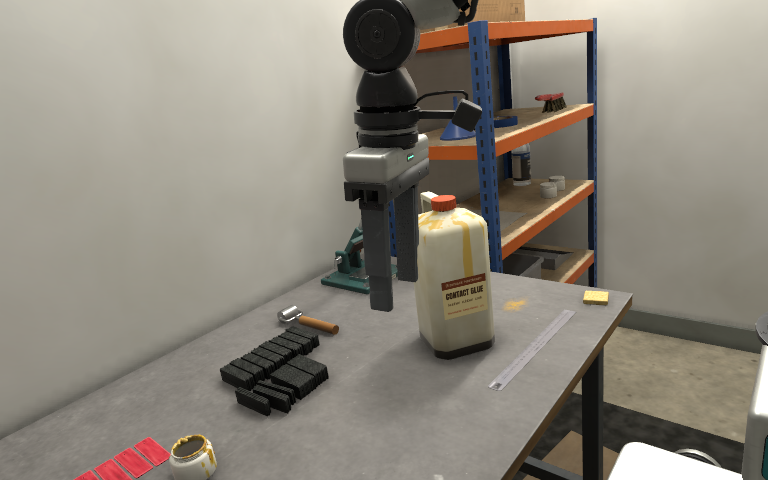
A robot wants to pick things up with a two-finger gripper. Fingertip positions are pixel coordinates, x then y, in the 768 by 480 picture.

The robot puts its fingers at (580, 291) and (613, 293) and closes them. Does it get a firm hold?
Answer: No

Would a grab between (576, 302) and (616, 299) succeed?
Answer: Yes

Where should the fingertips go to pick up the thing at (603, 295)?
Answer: [[579, 298], [613, 300]]

